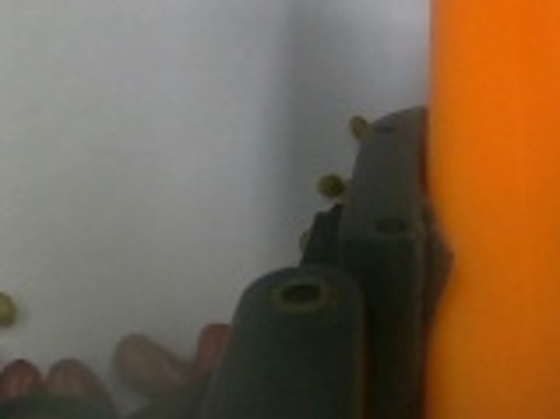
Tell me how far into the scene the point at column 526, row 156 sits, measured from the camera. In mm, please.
77
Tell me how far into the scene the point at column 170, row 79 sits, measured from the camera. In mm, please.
161
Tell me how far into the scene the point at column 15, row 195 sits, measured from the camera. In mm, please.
148
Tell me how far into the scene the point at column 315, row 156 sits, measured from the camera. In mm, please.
157
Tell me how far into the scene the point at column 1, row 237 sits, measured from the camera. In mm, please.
145
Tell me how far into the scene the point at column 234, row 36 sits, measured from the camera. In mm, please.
167
